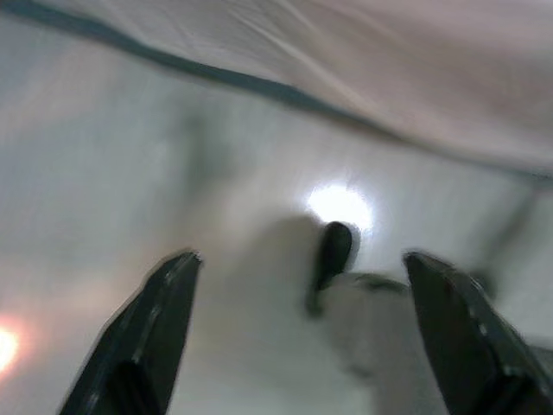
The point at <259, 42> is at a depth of 365mm.
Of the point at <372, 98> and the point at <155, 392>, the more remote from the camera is the point at <372, 98>.
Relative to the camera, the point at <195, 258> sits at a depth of 108mm.
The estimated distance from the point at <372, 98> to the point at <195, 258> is 337mm.
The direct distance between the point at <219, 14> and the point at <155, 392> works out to 356mm.
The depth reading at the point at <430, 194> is 663mm.
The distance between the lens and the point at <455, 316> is 83mm.
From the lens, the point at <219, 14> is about 344mm away.
